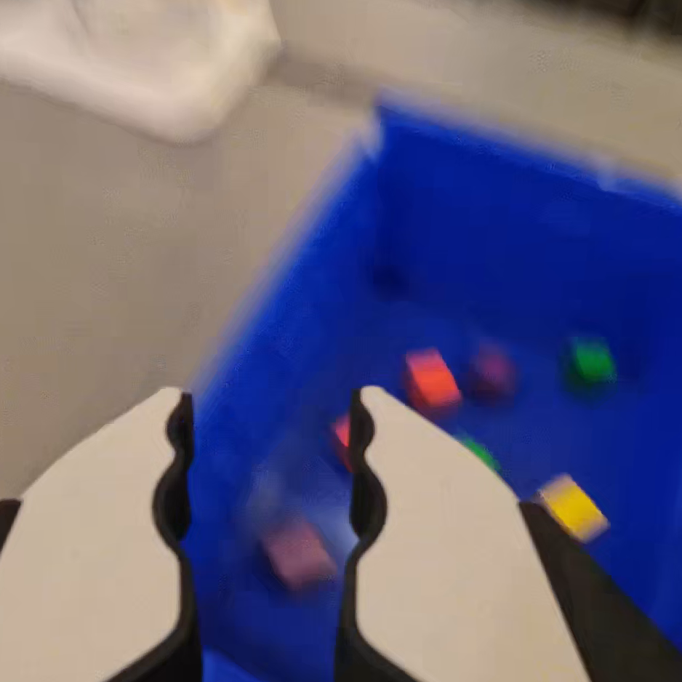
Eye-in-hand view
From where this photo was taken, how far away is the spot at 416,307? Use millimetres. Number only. 395
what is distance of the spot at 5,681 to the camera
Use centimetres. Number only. 5.6
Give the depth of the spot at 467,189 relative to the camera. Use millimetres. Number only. 351
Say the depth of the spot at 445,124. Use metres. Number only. 0.333
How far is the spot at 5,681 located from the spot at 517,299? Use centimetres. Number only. 36.4
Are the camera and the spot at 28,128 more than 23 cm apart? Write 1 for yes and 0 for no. 1
